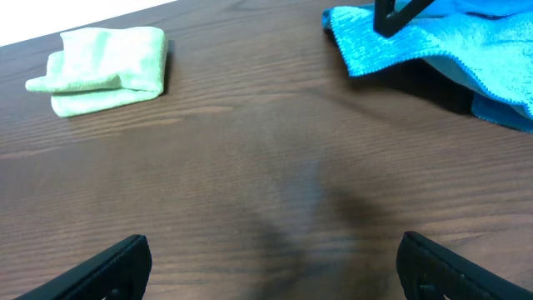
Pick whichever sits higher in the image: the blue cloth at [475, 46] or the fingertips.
the blue cloth at [475, 46]
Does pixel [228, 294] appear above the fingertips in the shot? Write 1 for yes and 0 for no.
0
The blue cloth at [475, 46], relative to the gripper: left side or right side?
right
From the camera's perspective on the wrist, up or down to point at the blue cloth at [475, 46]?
up
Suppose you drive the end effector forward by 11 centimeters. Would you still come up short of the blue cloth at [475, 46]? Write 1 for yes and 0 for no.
1
